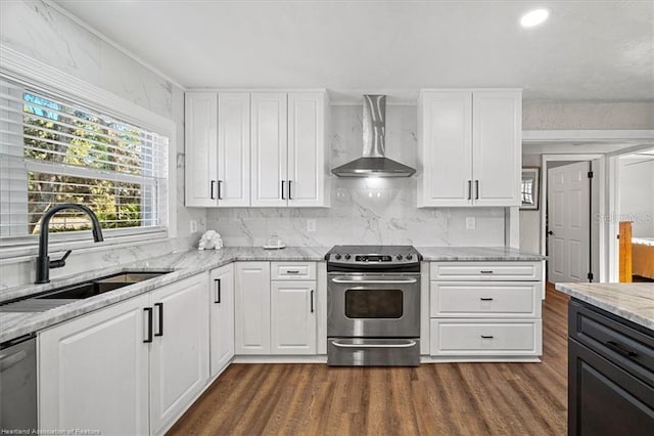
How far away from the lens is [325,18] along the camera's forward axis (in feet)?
6.72

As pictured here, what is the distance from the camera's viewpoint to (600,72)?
2826 mm

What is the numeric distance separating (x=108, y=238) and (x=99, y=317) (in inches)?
40.6

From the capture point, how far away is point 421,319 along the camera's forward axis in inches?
116

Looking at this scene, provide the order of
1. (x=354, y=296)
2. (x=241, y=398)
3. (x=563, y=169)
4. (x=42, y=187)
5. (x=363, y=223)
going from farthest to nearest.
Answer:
(x=563, y=169) → (x=363, y=223) → (x=354, y=296) → (x=241, y=398) → (x=42, y=187)

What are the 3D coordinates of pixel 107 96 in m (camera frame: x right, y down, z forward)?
(-1.43, -0.79, 2.28)

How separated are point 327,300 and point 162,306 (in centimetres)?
139

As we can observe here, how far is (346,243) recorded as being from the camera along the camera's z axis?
144 inches

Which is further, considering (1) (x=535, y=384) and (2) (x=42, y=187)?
(1) (x=535, y=384)

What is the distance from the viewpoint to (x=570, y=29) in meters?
2.17

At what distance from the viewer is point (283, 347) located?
295 centimetres

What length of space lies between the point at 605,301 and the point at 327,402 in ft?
5.68

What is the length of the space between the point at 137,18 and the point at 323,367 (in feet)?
9.15

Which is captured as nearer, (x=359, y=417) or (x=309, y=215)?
(x=359, y=417)

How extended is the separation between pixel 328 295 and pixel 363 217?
3.46 feet

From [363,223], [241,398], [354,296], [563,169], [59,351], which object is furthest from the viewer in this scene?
[563,169]

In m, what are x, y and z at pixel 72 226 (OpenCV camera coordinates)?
(-1.51, 0.05, 2.06)

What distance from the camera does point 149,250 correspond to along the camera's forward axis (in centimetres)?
274

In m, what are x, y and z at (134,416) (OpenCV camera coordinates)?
(-0.93, 0.95, 1.67)

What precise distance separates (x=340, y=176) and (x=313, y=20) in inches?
62.8

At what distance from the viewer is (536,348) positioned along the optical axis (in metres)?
2.93

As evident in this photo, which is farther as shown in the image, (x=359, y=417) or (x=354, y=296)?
(x=354, y=296)

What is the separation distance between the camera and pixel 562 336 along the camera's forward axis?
11.8ft
